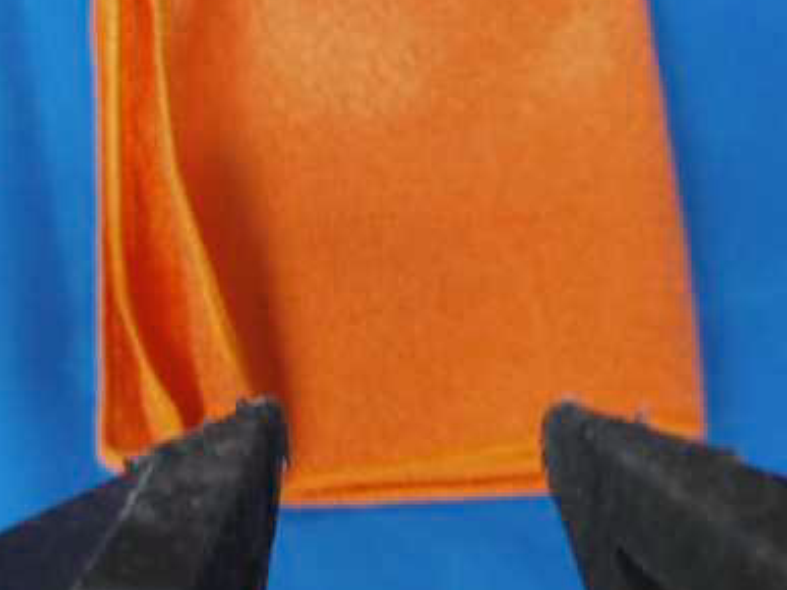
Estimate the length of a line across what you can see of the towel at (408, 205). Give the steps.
Real size ≈ 14.6 cm
Edge pixels: (100, 223), (677, 191)
Apparent size = √((677 - 100)² + (223 - 191)²) = 578 px
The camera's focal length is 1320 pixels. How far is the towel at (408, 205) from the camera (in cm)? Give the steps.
Distance = focal length × real size / apparent size = 1320 × 14.6 / 578 = 33.3 cm
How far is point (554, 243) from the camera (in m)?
0.33
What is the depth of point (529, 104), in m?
0.34
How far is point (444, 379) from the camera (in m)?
0.32
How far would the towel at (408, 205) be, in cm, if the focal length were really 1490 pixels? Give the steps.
Distance = focal length × real size / apparent size = 1490 × 14.6 / 578 = 37.6 cm
